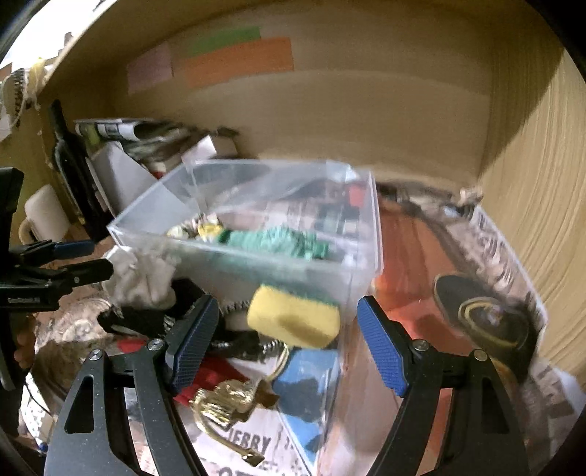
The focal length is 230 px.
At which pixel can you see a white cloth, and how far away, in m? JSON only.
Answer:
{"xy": [143, 282], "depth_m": 0.146}

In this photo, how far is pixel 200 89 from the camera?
31.9 cm

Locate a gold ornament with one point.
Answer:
[227, 398]

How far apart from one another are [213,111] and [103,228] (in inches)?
11.59

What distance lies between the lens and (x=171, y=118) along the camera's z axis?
0.37 meters

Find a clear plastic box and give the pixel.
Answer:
[256,271]

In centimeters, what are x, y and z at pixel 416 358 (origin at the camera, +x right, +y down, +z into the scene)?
(4.4, 4.0, 6.1)

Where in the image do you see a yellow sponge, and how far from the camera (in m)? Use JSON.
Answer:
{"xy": [293, 320], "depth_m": 0.143}

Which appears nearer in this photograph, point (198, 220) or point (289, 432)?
point (289, 432)

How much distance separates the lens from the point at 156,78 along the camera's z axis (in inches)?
12.22

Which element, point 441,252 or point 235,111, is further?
point 235,111

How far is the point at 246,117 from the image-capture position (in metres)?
0.34

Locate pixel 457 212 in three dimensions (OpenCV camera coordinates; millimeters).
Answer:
(292, -51, 304)

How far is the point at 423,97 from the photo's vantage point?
235mm

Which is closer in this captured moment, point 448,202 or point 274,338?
point 274,338

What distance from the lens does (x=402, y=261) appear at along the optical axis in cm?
23.0

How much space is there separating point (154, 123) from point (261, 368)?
41.7cm

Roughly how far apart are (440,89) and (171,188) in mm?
412

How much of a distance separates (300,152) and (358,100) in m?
0.13

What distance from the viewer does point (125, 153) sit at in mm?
288

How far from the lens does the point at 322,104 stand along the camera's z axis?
29.6cm
